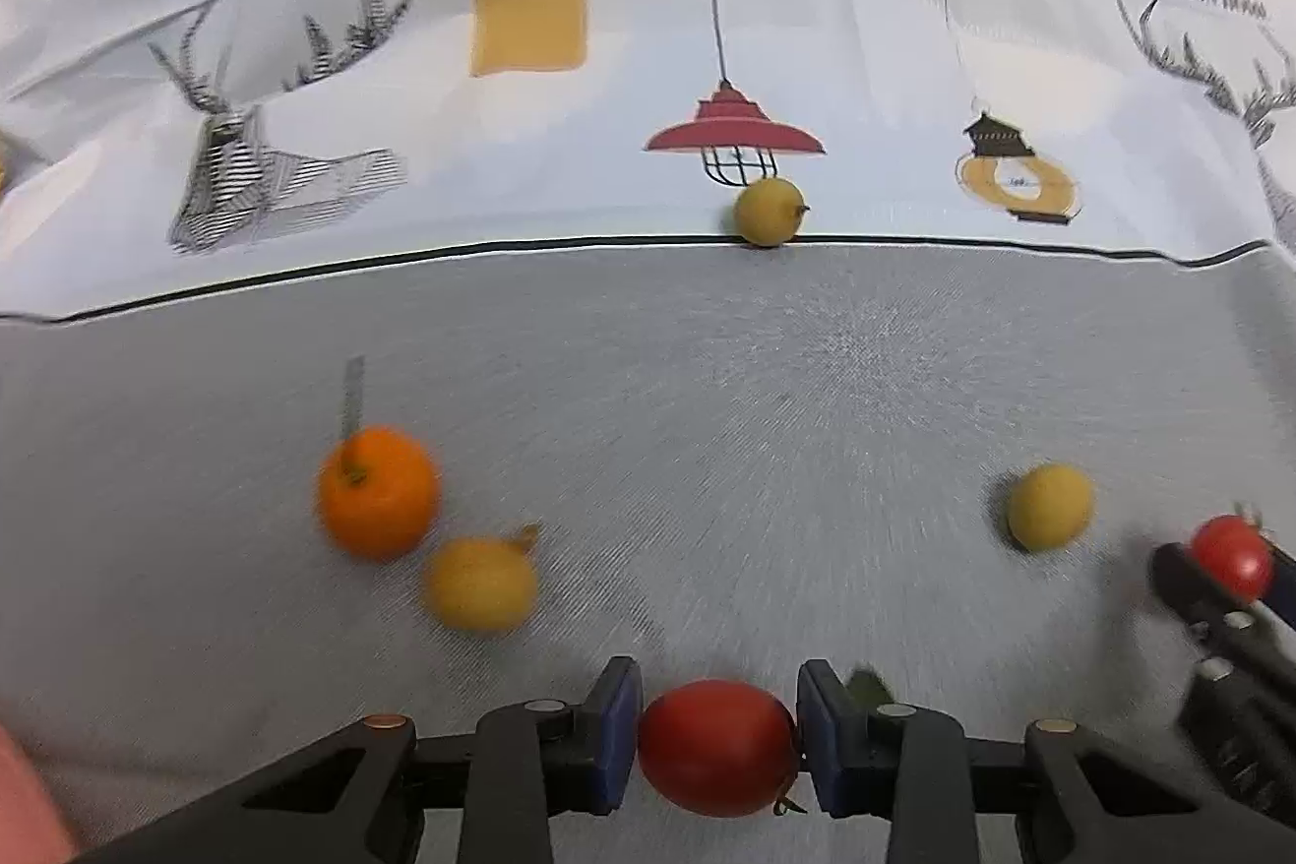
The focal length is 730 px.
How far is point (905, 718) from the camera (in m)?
0.10
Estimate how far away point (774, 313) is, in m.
0.26
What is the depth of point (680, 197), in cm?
29.1
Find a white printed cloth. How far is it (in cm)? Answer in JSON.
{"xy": [840, 88], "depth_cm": 33.4}
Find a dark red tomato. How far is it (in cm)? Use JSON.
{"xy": [717, 745], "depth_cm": 12.4}
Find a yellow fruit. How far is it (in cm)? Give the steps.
Position in the image: (479, 583)
Edges: (481, 536), (481, 634)
Span in pixels = 634 - 536 = 98 px
Physical span ≈ 2.7 cm
Distance = focal length · physical span / span in pixels = 730 · 2.7 / 98 = 20.1 cm
